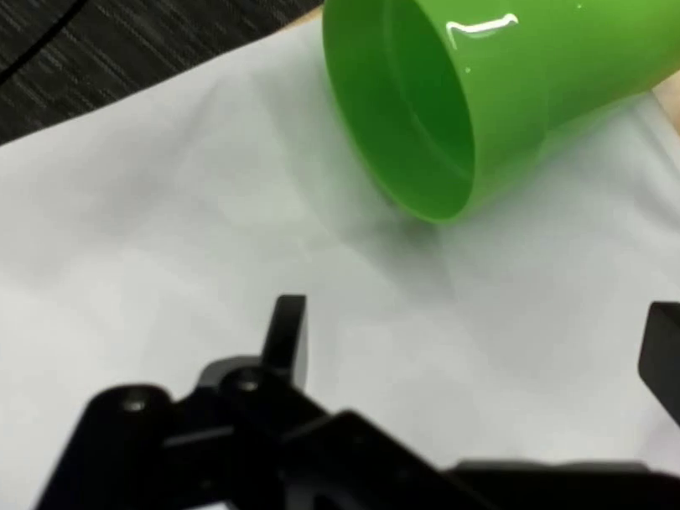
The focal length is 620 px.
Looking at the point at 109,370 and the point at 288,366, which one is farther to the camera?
the point at 109,370

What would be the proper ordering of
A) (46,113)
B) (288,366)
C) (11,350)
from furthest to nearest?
(46,113) > (11,350) > (288,366)

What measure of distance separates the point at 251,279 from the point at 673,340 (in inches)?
5.78

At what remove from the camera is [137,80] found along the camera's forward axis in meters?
1.33

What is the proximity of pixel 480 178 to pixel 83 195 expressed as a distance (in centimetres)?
14.6

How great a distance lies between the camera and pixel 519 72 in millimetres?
173

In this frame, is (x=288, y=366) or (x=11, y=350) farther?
(x=11, y=350)

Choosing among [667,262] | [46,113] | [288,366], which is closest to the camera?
[288,366]

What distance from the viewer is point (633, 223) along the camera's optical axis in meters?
0.25

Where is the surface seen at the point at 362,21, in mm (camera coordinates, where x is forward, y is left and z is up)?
(226, -8, 86)

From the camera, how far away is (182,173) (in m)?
0.24

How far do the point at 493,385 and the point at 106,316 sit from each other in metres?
0.15

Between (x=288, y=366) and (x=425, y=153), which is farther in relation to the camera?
(x=425, y=153)

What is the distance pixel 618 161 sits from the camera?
25.5cm

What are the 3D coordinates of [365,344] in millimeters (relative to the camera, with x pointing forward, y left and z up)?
(236, -10, -34)

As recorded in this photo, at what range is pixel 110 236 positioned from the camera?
232mm

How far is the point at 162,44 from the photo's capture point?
4.422 feet

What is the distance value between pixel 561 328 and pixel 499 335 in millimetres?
26

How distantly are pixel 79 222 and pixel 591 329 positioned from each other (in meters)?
0.20

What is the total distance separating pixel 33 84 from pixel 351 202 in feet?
4.17

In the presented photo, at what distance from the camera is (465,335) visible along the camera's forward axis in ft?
0.79

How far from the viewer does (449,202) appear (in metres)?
0.22

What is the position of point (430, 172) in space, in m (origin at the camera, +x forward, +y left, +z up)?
(0.244, -0.036, 0.033)
